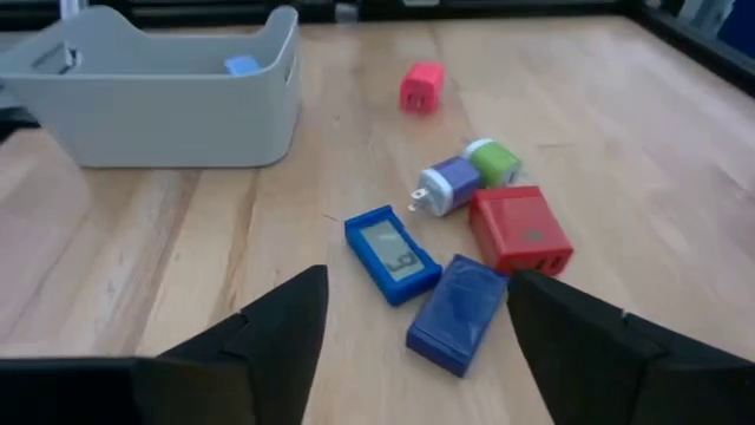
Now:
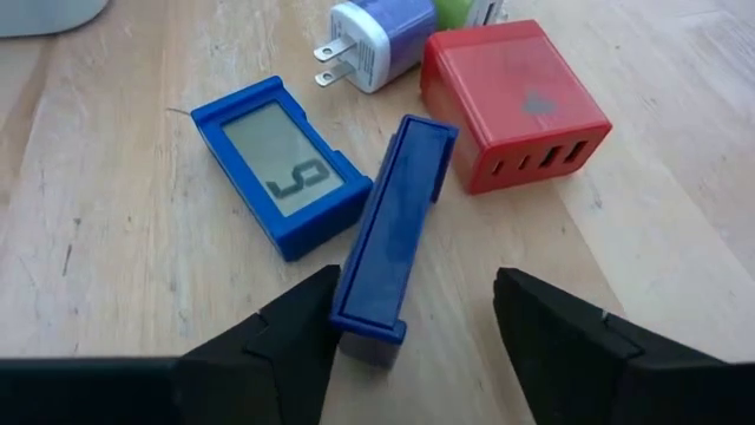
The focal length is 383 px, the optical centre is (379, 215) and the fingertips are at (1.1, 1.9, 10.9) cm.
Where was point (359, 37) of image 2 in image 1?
[435, 187]
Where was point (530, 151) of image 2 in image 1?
[527, 260]
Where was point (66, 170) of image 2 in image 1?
[270, 243]
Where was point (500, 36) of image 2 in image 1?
[517, 194]
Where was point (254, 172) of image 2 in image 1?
[377, 256]
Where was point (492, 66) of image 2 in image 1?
[510, 211]
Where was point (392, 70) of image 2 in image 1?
[453, 206]
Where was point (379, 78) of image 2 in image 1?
[445, 210]
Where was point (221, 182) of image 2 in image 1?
[353, 259]
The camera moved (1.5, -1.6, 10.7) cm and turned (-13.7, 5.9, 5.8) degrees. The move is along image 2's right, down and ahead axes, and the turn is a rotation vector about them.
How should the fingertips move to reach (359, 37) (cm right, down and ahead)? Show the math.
Match in image 1: (435, 187)
Lens distortion: small
With the camera's turn undone = (435, 187) rotated by (13.7, -5.9, -5.8) degrees = (389, 88)
Disparity in y = 88 - 37 = 51 px
Pixels from centre = 88 - 215 = -127 px
Depth = (focal length × move down - pixels from centre × move ahead) / disparity = (383 × (-1.6) - (-127) × 10.7) / 51 = (-612.8 - (-1358.9)) / 51 = 746.1 / 51 = 14.6 cm
Right of the camera = (x - centre x) × depth / focal length = (359 - 379) × 14.6 / 383 = -0.8 cm
Down from the camera = (y - centre y) × depth / focal length = (37 - 215) × 14.6 / 383 = -6.8 cm
Offset = (right, down, depth) - fingertips = (-0.8, -6.8, 14.6) - (1.1, 1.9, 10.9) = (-1.9, -8.7, 3.7) cm
Between the fingers? no
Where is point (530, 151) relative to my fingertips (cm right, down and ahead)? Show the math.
Match in image 1: (527, 260)
Lens distortion: small
With the camera's turn undone = (527, 260) rotated by (13.7, -5.9, -5.8) degrees = (483, 155)
Disparity in x = 483 - 530 = -47 px
Pixels from centre = 483 - 379 = 104 px
Depth = (focal length × move right - pixels from centre × move ahead) / disparity = (383 × 1.5 - 104 × 10.7) / (-47) = (574.5 - 1112.8) / (-47) = -538.3 / (-47) = 11.5 cm
Right of the camera = (x - centre x) × depth / focal length = (530 - 379) × 11.5 / 383 = 4.5 cm
Down from the camera = (y - centre y) × depth / focal length = (151 - 215) × 11.5 / 383 = -1.9 cm
Offset = (right, down, depth) - fingertips = (4.5, -1.9, 11.5) - (1.1, 1.9, 10.9) = (3.4, -3.8, 0.6) cm
Between the fingers? no
